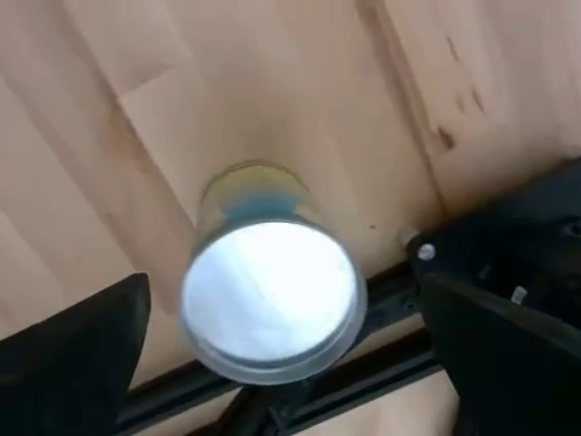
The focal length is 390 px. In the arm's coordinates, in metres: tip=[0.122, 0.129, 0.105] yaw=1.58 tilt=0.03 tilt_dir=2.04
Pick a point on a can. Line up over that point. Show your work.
Can: pixel (274, 304)
Spot straight below the gripper: (283, 254)
Gap right in the image ≈ -0.003 m
Gap up in the image ≈ -0.019 m
Image right, in the arm's axes = (cos(yaw), sin(yaw)) = (cos(1.58), sin(1.58)) = (-0.009, 1.000)
Image up, in the arm's axes = (-sin(yaw), cos(yaw)) = (-1.000, -0.009)
Move = gap right · image right + gap up · image up = -0.003 · (-0.009, 1.000) + (-0.019) · (-1.000, -0.009) = (0.019, -0.003) m
New position = tip + move = (0.122, 0.129) + (0.019, -0.003) = (0.141, 0.126) m
Length of the move = √(0.019² + (-0.003)²) = 0.019 m
Already lined up (within 0.02 m)? 0.019 < 0.02, so yes
